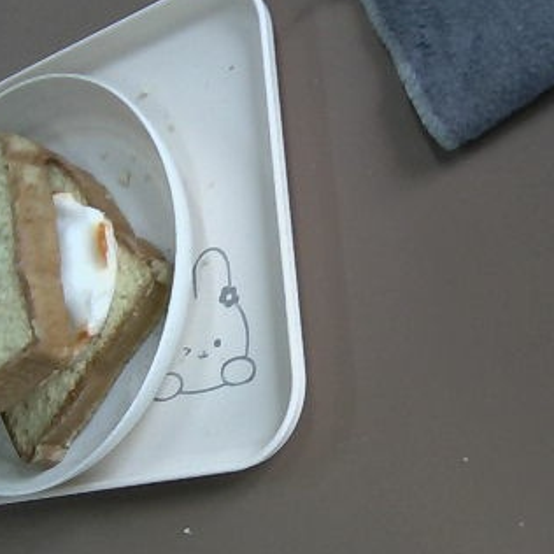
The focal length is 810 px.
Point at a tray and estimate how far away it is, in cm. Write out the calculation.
Pixel: (190, 55)
Edge pixels: (45, 59), (87, 492)
Apparent span = √((87 − 45)² + (492 − 59)²) = 435 px
Real span ≈ 22.6 cm
Distance from the camera = focal length × real span / apparent span = 810 × 22.6 / 435 = 42.1 cm
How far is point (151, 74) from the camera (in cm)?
39.8
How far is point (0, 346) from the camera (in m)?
0.34
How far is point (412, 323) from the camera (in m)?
0.31
